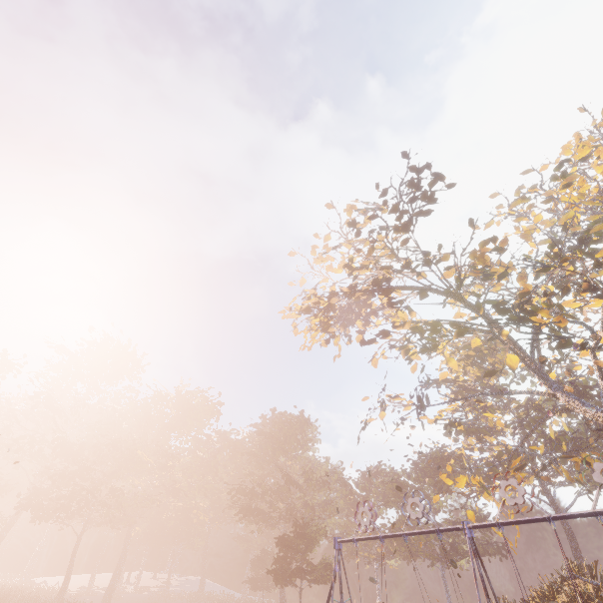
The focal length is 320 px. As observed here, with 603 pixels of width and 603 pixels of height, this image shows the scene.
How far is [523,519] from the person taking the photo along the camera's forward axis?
9.22 metres

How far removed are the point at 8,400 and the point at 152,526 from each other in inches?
1672

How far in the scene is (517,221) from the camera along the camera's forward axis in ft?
73.5

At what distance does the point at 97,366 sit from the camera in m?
60.9

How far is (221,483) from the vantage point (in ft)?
220

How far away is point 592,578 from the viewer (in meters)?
19.5

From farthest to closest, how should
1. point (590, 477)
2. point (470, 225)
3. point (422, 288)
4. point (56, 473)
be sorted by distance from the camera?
point (56, 473), point (590, 477), point (422, 288), point (470, 225)

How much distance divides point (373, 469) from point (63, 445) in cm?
5040

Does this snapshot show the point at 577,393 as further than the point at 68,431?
No

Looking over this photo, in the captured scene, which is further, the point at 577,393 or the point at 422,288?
the point at 577,393

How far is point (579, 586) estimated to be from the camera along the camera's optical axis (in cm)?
1720

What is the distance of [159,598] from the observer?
5727 cm

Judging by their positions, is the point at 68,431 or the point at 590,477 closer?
the point at 590,477

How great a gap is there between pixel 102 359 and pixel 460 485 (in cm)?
6420

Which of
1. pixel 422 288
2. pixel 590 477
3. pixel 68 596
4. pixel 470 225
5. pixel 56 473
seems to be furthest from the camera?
pixel 68 596

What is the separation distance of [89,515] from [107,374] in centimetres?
2387

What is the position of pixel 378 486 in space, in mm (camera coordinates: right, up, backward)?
(12937, -31116, -53030)

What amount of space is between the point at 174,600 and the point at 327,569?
45.8m

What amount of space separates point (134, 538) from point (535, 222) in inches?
3749

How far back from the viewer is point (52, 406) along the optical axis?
47.9 m

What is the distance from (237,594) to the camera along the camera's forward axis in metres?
72.1

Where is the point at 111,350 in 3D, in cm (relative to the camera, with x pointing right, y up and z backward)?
(-3800, -996, -6296)

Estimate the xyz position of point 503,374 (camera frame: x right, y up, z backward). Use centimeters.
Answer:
(2716, -994, -4319)
